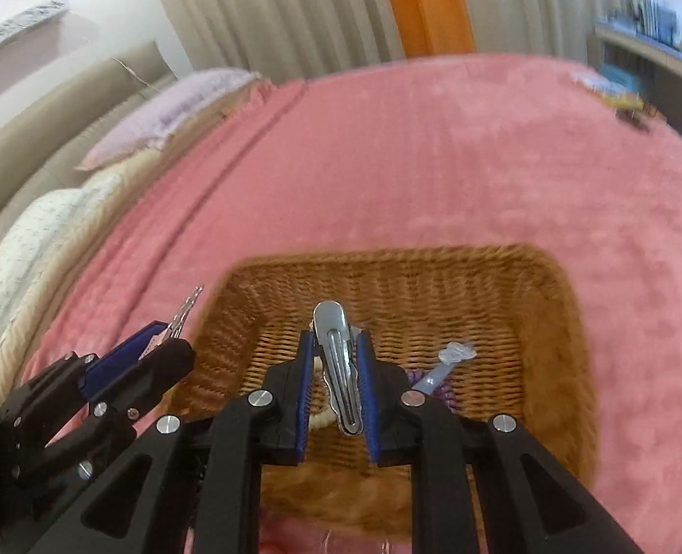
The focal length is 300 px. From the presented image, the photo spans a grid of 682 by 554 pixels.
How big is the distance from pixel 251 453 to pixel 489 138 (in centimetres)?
50.7

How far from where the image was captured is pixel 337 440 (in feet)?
0.64

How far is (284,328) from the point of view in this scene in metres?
0.27

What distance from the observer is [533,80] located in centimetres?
55.5

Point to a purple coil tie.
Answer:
[440, 393]

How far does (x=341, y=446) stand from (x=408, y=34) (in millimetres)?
1857

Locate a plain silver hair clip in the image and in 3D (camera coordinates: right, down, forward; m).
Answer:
(337, 361), at (-0.001, 0.034, 0.118)

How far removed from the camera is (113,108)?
0.91 m

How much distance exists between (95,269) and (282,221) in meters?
0.43

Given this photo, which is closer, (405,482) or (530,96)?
(405,482)

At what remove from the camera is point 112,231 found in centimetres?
53.2

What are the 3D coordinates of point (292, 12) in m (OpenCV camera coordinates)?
(-0.277, -1.531, 1.222)

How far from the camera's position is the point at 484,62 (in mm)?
751

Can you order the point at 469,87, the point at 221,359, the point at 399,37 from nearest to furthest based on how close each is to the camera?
the point at 221,359, the point at 469,87, the point at 399,37

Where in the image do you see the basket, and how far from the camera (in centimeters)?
[547, 342], 16.4 centimeters

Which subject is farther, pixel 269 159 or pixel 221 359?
pixel 269 159

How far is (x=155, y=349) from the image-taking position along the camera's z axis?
10.5 centimetres

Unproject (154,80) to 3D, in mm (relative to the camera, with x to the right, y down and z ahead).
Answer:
(-964, -1012, 1081)

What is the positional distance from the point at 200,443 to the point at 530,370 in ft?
0.67

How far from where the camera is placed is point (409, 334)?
23.5 cm

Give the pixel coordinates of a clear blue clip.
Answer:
[449, 361]
